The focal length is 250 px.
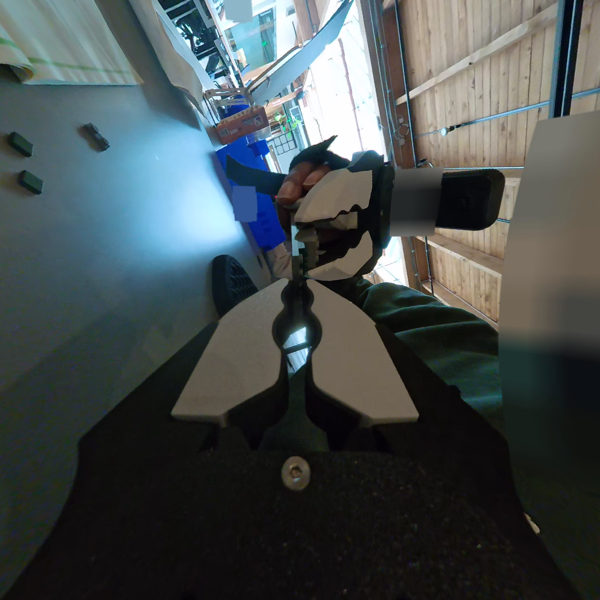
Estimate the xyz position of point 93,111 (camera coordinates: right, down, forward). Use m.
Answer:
(-0.156, -0.143, 0.190)

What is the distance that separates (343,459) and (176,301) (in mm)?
194

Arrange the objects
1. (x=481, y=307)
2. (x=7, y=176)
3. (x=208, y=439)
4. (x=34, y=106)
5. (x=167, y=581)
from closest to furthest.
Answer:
(x=167, y=581) < (x=208, y=439) < (x=7, y=176) < (x=34, y=106) < (x=481, y=307)

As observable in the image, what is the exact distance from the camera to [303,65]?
1011 mm

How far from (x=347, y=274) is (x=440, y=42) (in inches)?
196.77

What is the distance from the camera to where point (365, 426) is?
0.063 m

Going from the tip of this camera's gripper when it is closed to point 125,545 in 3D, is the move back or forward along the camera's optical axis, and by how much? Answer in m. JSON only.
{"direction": "back", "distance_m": 0.104}

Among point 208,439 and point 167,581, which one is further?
point 208,439

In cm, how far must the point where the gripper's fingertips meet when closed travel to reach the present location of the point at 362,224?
11.5

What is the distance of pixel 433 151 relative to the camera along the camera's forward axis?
13.951 feet

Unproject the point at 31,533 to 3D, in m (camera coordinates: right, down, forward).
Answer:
(-0.087, 0.076, 0.082)

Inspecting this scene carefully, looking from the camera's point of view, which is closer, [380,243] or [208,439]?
[208,439]

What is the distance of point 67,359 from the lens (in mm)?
111

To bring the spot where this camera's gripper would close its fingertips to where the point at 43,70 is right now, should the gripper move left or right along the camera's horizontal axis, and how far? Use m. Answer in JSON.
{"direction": "left", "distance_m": 0.149}

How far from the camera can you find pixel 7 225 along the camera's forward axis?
107mm

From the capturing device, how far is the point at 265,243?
2.326 ft

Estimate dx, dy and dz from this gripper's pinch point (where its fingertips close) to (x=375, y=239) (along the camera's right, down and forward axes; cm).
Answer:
(6.9, -4.5, 8.3)

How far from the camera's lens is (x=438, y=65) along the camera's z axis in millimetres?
3508

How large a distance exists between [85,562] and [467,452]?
0.073 metres

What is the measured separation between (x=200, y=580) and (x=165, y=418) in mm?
33

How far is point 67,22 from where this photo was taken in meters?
0.191

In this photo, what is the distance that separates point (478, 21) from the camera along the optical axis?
2.757 metres

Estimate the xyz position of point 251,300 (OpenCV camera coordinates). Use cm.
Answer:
(-2.1, 0.0, 10.8)

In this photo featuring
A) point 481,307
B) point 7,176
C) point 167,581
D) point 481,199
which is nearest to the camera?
point 167,581

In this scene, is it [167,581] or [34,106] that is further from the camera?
[34,106]

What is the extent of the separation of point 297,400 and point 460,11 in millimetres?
4719

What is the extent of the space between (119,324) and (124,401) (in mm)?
99
